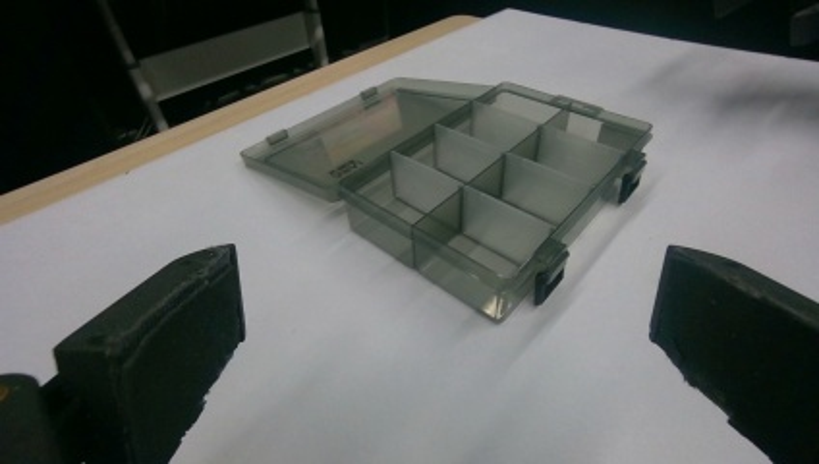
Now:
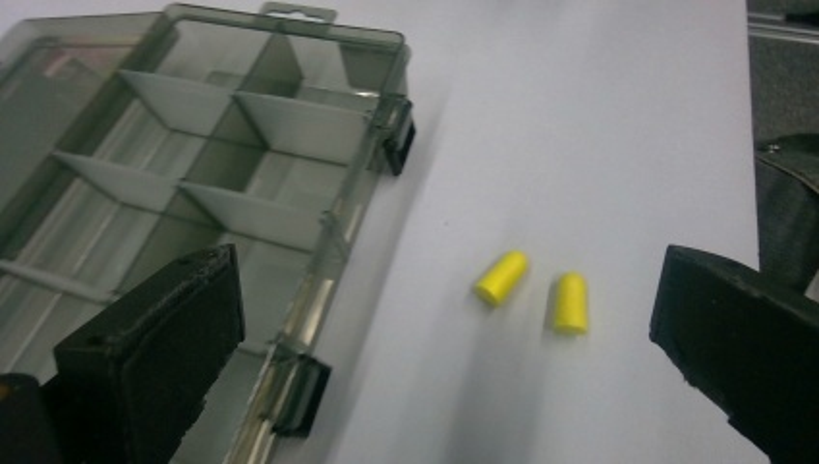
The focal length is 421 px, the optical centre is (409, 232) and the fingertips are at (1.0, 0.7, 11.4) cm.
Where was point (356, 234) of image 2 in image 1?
[577, 236]
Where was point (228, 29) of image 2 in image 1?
[534, 103]
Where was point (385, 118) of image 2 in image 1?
[631, 161]
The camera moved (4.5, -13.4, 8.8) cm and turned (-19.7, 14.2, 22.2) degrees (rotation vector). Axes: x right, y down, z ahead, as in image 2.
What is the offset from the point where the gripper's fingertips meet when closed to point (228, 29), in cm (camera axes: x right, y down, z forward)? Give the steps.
In image 1: (534, 103)
Lens distortion: small
Corrected for the turn = (534, 103) rotated by (19.7, -14.2, -22.2) degrees = (343, -98)
Parallax in y = -98 − 29 = -127 px
Pixels from centre = -98 − 232 = -330 px
Depth = (focal length × move down − pixels from centre × move ahead) ÷ parallax = (421 × (-13.4) − (-330) × 8.8) ÷ (-127) = (-5641.4 − (-2904)) ÷ (-127) = -2737.4 ÷ (-127) = 21.6 cm
Right of the camera = (x − centre x) × depth ÷ focal length = (228 − 409) × 21.6 ÷ 421 = -9.3 cm
Down from the camera = (y − centre y) × depth ÷ focal length = (29 − 232) × 21.6 ÷ 421 = -10.4 cm
Offset = (right, down, depth) − fingertips = (-9.3, -10.4, 21.6) − (1.0, 0.7, 11.4) = (-10.3, -11.1, 10.2) cm
Would closing now pinch that exact spot? no
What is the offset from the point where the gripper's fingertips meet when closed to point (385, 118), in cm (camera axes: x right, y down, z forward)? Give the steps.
In image 1: (631, 161)
Lens distortion: small
Corrected for the turn = (631, 161) rotated by (19.7, -14.2, -22.2) degrees = (462, -55)
Parallax in y = -55 − 118 = -173 px
Pixels from centre = -55 − 232 = -287 px
Depth = (focal length × move down − pixels from centre × move ahead) ÷ parallax = (421 × (-13.4) − (-287) × 8.8) ÷ (-173) = (-5641.4 − (-2525.6)) ÷ (-173) = -3115.8 ÷ (-173) = 18.0 cm
Right of the camera = (x − centre x) × depth ÷ focal length = (385 − 409) × 18.0 ÷ 421 = -1.0 cm
Down from the camera = (y − centre y) × depth ÷ focal length = (118 − 232) × 18.0 ÷ 421 = -4.9 cm
Offset = (right, down, depth) − fingertips = (-1.0, -4.9, 18.0) − (1.0, 0.7, 11.4) = (-2.0, -5.6, 6.6) cm
Would closing now pinch that exact spot? no
